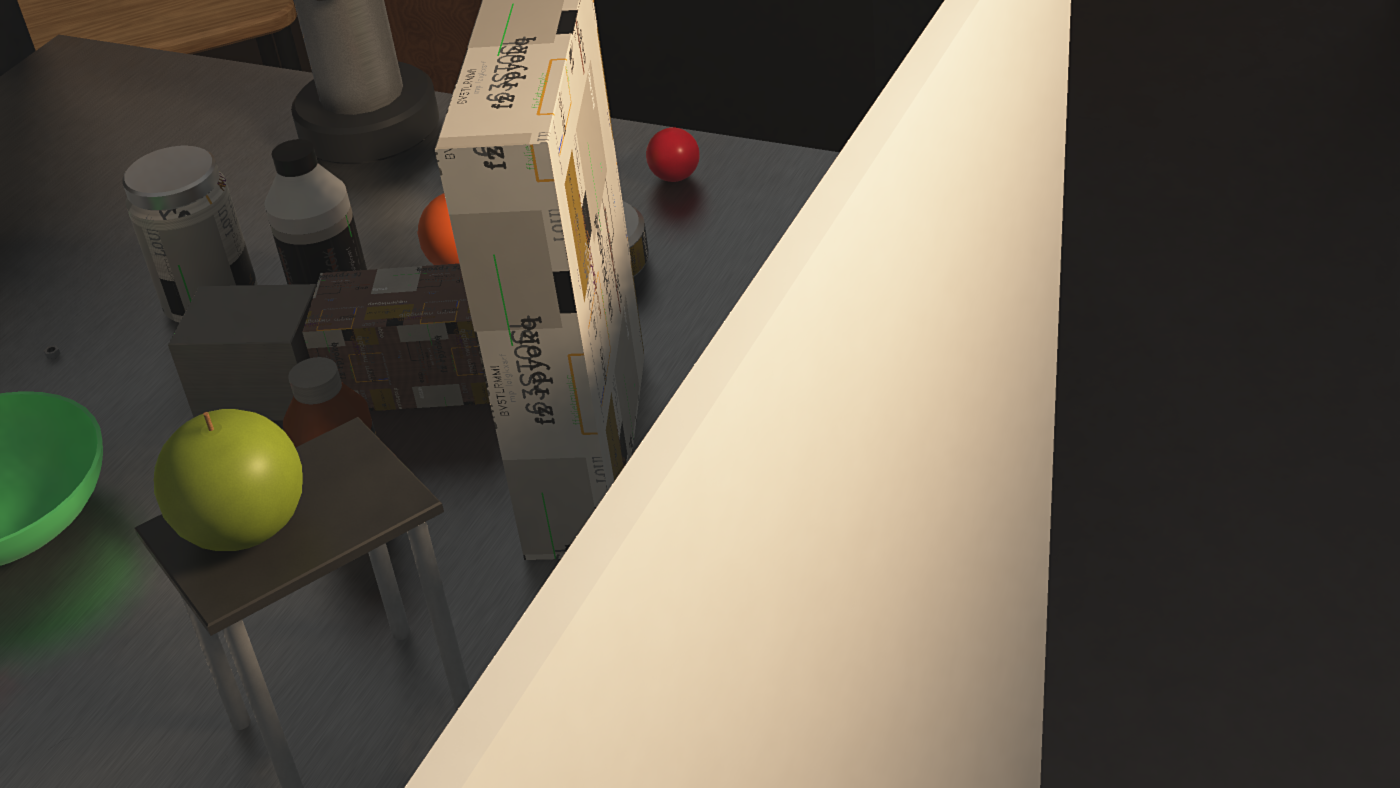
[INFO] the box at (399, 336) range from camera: 1.2 m.
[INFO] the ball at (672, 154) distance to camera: 1.4 m.
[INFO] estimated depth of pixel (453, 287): 1.2 m.
